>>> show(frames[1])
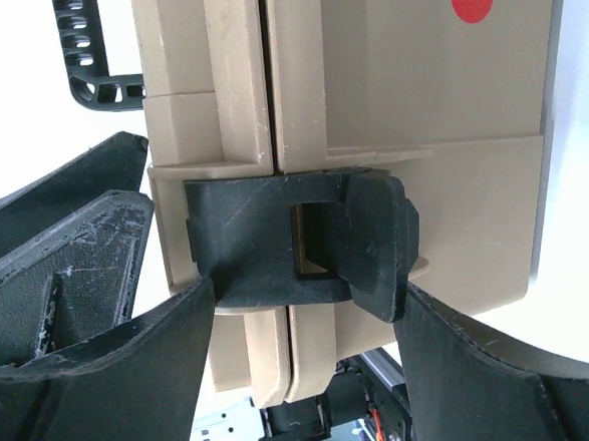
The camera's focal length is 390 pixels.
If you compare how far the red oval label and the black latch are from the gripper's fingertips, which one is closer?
black latch
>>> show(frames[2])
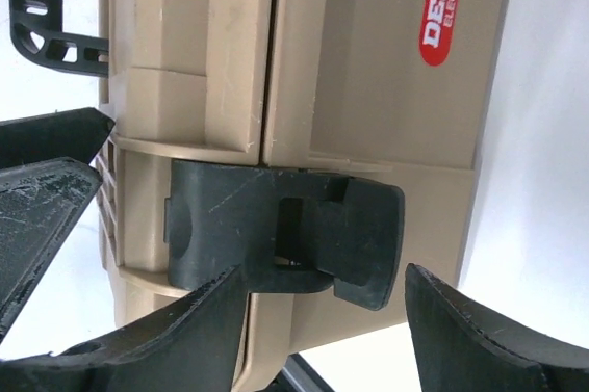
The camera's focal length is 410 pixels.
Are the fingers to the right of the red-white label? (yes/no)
No.
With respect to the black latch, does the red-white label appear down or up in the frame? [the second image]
up
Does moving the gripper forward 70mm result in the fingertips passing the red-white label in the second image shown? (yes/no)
No.
